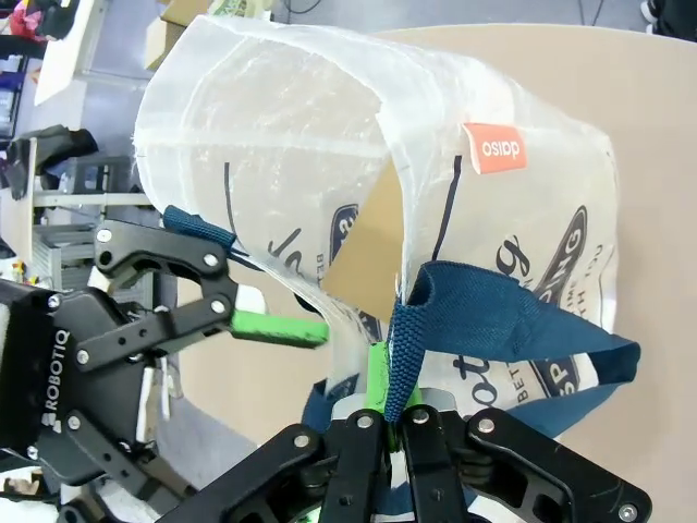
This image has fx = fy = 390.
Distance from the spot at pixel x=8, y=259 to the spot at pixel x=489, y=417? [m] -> 2.73 meters
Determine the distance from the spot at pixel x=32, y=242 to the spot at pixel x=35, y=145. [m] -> 0.42 meters
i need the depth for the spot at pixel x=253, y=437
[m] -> 0.58 meters
